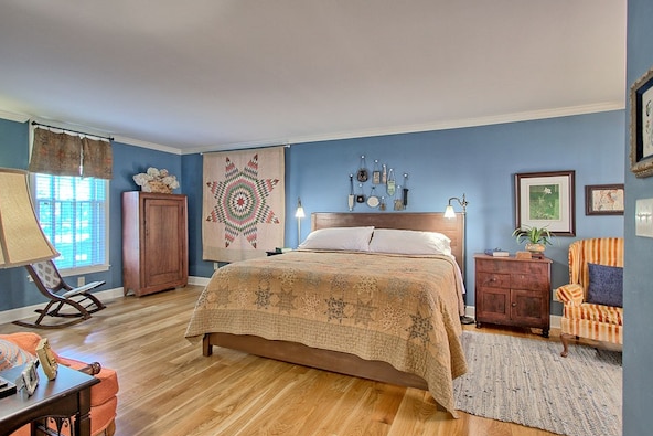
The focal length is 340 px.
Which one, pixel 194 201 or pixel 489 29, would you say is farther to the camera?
pixel 194 201

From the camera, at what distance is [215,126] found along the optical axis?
4459 millimetres

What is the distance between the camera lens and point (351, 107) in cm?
366

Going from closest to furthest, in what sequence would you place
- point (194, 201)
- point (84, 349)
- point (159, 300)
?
point (84, 349), point (159, 300), point (194, 201)

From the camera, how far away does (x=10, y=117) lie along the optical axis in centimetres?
396

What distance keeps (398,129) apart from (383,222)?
1.24 meters

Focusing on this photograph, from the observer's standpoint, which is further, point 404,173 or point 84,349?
point 404,173

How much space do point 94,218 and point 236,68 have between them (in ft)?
11.6

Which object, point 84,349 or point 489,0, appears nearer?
point 489,0

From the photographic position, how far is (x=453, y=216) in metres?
4.00

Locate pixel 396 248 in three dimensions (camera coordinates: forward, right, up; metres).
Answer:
(3.85, 0.80, -0.35)

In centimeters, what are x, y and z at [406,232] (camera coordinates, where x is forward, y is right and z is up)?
(398, 95, -17)

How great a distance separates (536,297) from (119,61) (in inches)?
166

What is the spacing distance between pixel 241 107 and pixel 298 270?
2.00 meters

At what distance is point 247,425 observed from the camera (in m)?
1.99

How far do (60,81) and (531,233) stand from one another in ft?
15.6

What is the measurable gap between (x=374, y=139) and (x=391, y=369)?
3.13 metres

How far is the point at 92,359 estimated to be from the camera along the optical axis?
2.90 metres

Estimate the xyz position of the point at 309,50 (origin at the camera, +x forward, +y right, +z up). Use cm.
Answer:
(240, -12, 119)

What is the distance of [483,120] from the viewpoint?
398 centimetres

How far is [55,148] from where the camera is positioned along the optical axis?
14.0 ft

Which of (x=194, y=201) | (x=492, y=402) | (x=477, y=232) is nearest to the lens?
(x=492, y=402)

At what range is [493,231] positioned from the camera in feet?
13.1
